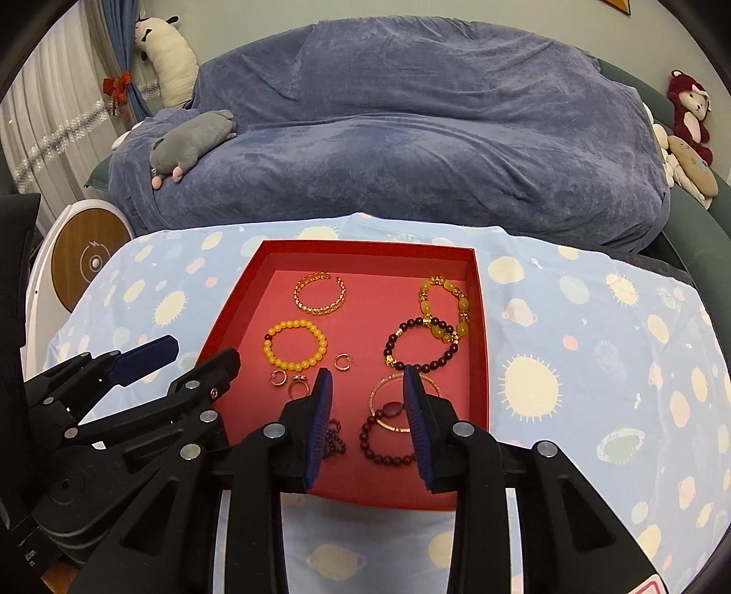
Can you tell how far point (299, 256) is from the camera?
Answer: 32.4 centimeters
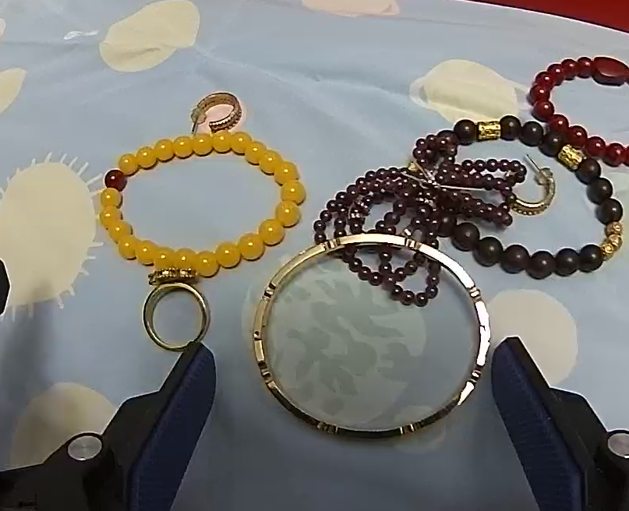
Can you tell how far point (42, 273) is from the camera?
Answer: 15.2 centimeters
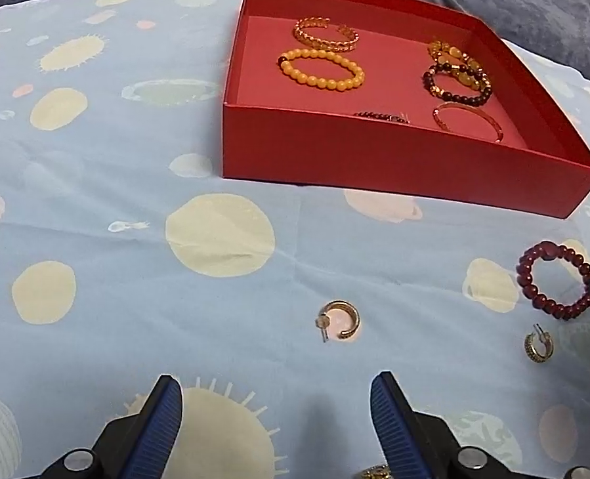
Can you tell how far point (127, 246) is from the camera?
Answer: 18.2 centimeters
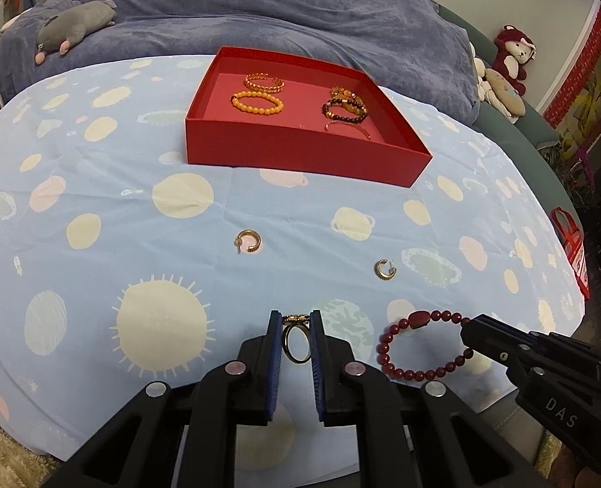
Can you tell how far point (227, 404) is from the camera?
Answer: 6.2 centimeters
